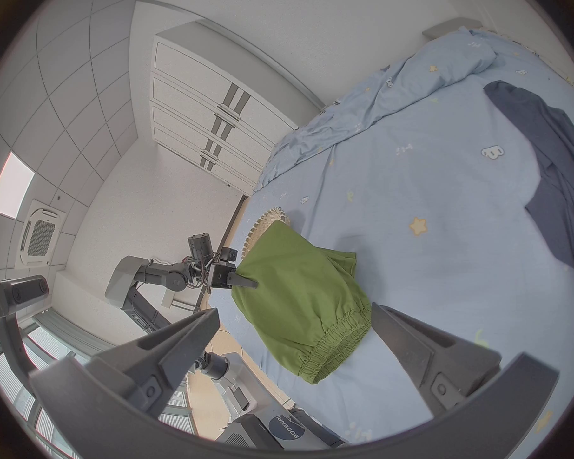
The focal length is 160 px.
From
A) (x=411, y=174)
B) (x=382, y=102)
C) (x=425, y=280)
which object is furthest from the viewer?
(x=382, y=102)

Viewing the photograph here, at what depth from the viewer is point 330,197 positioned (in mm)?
530

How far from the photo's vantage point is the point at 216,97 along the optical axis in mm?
1130

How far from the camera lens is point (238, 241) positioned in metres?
1.103

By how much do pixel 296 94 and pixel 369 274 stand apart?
170.3cm

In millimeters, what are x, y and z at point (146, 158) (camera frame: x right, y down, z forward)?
(-3010, -1515, 2681)

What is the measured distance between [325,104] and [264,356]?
198.5 centimetres

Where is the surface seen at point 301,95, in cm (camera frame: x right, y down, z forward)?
(14.1, -132.5, 134.6)

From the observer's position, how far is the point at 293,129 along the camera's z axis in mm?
1283

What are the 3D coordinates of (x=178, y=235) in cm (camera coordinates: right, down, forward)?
(-223.4, 12.3, 302.7)

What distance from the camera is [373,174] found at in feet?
1.373

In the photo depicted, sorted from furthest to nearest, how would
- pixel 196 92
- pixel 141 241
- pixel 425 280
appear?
1. pixel 141 241
2. pixel 196 92
3. pixel 425 280

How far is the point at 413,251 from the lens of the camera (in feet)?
0.835

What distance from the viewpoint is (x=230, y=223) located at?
12.000ft

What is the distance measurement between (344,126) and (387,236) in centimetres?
54.6

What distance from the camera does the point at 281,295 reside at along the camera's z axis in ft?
0.995

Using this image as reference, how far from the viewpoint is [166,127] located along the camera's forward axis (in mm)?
1574

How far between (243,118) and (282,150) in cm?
63.9

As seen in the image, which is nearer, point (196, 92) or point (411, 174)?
point (411, 174)

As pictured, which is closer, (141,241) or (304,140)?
(304,140)

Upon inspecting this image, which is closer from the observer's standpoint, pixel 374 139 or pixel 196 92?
pixel 374 139

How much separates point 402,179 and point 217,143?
6.345 feet

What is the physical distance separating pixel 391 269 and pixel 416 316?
9.9 centimetres
